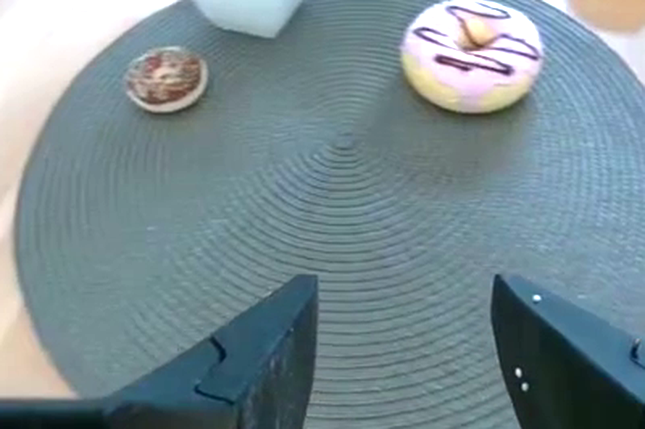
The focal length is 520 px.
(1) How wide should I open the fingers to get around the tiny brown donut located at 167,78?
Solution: Approximately 0.050 m.
